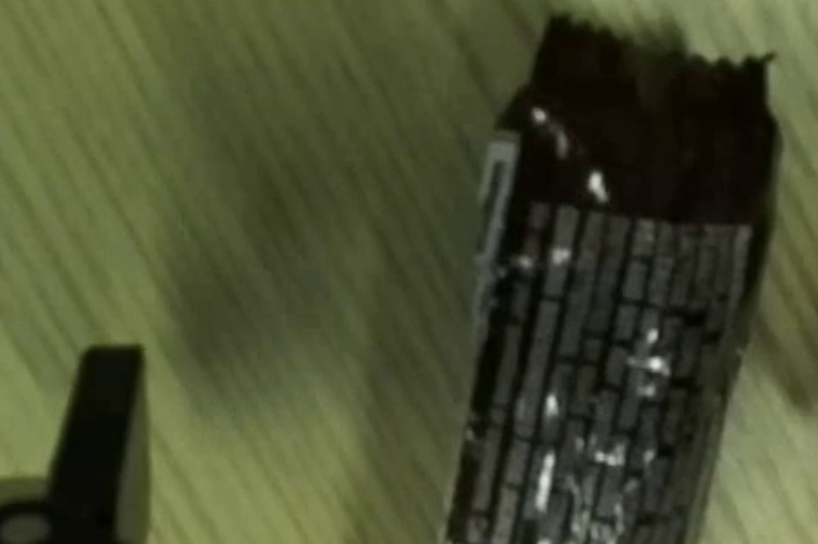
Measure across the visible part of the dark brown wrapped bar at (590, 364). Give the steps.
Actual size ≈ 2.9 cm
Edge pixels: (475, 350), (734, 383)
Apparent size = √((734 − 475)² + (383 − 350)²) = 261 px
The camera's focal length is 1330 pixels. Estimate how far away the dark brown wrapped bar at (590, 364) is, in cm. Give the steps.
Distance = focal length × actual size ÷ apparent size = 1330 × 2.9 ÷ 261 = 14.8 cm
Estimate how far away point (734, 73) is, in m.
0.144
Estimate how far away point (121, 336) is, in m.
0.172
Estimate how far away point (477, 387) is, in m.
0.149
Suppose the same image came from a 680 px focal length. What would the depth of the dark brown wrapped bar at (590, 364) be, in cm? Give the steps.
Distance = focal length × actual size ÷ apparent size = 680 × 2.9 ÷ 261 = 7.6 cm
